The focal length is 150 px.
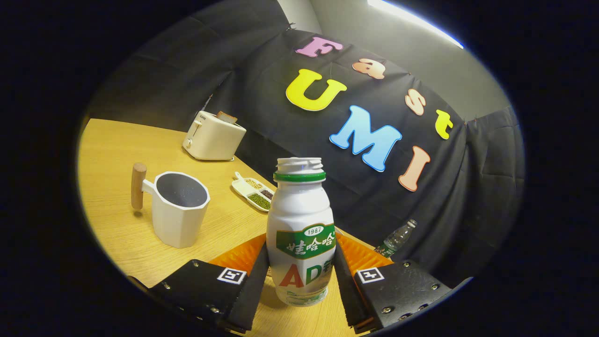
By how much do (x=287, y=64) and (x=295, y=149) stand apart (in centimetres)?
60.6

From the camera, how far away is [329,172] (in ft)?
2.362

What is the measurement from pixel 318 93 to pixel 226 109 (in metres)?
0.523

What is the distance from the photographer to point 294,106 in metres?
0.699

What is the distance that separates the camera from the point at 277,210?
0.100 meters

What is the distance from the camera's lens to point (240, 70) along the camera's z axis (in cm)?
68.7

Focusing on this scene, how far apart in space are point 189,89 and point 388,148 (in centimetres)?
110.9

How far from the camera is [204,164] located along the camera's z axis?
410mm

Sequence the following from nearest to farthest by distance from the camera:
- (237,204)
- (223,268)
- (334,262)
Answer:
1. (223,268)
2. (334,262)
3. (237,204)

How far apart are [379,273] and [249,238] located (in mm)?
239

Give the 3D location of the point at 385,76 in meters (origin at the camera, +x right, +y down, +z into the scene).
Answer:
(0.495, -0.672, 0.621)

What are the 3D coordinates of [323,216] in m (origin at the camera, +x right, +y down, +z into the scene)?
(0.014, 0.033, 0.099)

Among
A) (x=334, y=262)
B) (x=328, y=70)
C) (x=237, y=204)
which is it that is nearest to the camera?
(x=334, y=262)

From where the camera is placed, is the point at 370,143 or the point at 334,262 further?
the point at 370,143

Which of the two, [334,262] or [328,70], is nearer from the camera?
[334,262]

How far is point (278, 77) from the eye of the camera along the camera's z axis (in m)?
0.684

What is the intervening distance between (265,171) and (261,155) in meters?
0.093

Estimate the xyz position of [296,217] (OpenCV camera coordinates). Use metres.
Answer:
(-0.004, 0.031, 0.094)

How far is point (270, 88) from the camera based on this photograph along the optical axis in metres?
0.695

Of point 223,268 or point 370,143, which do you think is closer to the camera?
point 223,268

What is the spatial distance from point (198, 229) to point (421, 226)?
100.5cm

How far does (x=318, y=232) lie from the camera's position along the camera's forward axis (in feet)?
0.312

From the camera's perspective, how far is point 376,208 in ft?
2.331
